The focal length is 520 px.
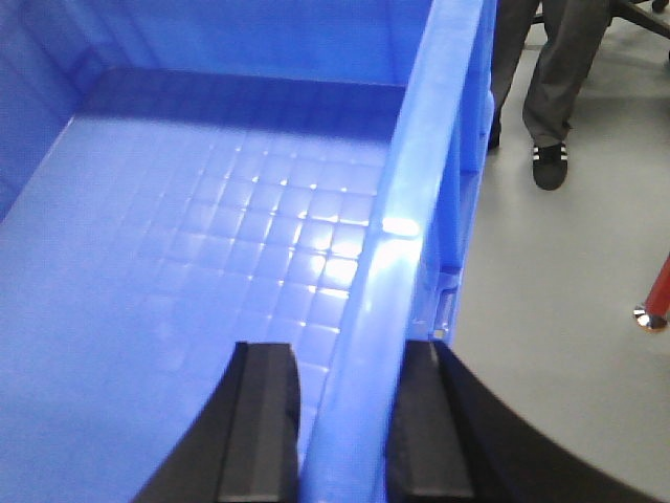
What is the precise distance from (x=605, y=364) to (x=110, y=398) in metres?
1.329

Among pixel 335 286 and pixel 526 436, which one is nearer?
pixel 526 436

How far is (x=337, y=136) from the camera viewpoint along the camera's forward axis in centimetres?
34.4

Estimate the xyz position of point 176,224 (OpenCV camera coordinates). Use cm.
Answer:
(-10.0, -0.5, 33.4)

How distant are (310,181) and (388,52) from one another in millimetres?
100

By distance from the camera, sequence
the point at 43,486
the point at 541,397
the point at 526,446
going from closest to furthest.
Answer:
the point at 526,446 → the point at 43,486 → the point at 541,397

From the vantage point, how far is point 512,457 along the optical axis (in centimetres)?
7.2

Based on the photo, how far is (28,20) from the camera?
395 mm

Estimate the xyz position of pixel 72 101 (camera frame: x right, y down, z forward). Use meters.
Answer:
(-0.199, -0.101, 0.401)

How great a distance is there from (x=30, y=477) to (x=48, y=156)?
0.226 m

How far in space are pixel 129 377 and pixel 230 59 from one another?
0.222 m

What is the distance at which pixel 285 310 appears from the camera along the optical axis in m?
0.288

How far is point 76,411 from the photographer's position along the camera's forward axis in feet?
0.924

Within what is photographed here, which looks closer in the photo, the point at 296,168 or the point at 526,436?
the point at 526,436

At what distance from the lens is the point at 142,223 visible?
0.338m

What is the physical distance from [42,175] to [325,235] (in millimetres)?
224

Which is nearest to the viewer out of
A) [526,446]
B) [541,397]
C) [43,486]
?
[526,446]

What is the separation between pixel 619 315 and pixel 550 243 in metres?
0.273

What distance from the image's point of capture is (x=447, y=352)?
10.9 centimetres

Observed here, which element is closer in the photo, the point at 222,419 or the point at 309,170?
the point at 222,419

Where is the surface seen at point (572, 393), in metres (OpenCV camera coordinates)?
(0.585, 0.393, 1.284)

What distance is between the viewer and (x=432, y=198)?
118 millimetres

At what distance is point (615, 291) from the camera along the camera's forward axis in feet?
4.654
